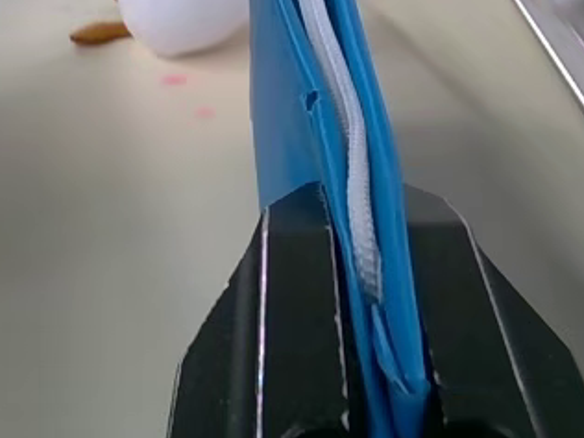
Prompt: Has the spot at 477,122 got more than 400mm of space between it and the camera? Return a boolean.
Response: False

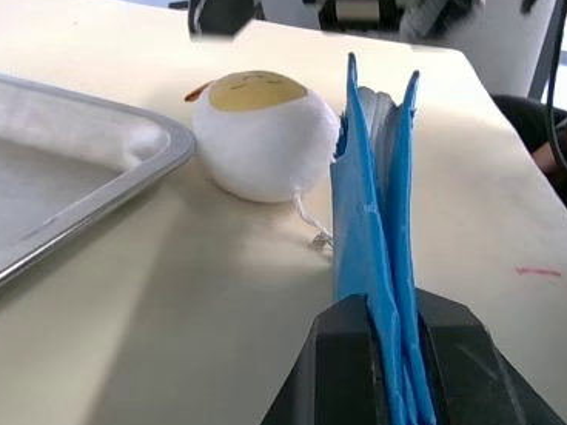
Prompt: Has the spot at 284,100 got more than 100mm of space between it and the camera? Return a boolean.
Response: True

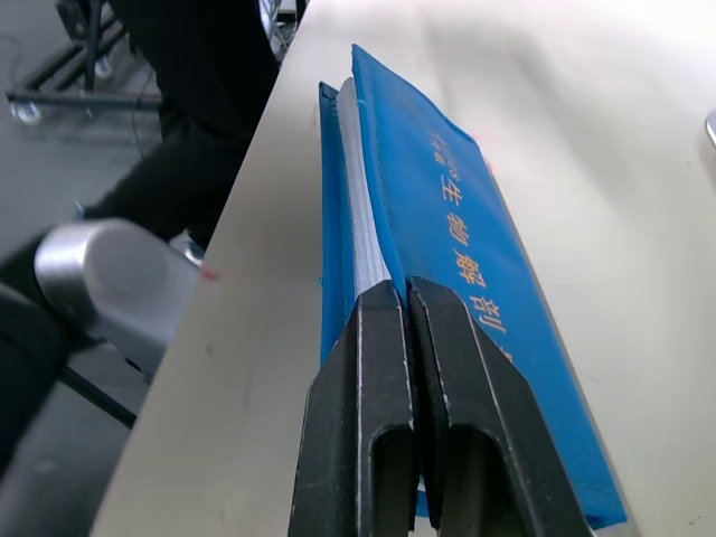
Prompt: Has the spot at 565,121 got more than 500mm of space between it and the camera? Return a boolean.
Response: False

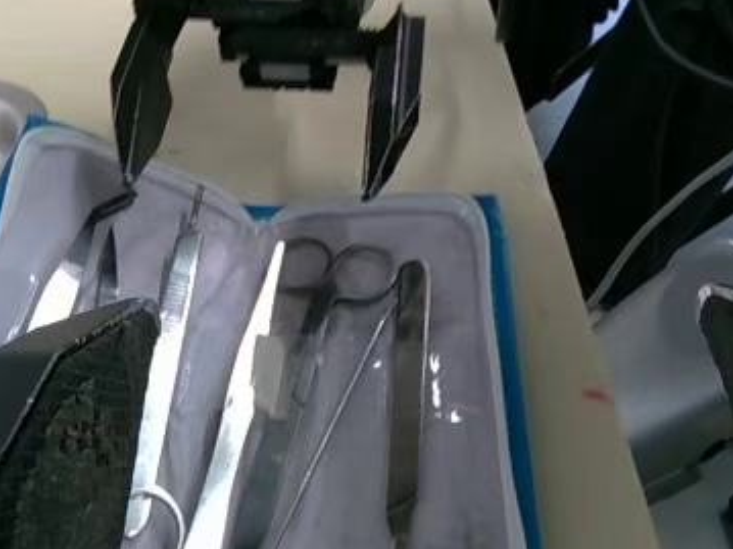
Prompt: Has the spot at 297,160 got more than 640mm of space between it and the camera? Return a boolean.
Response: False

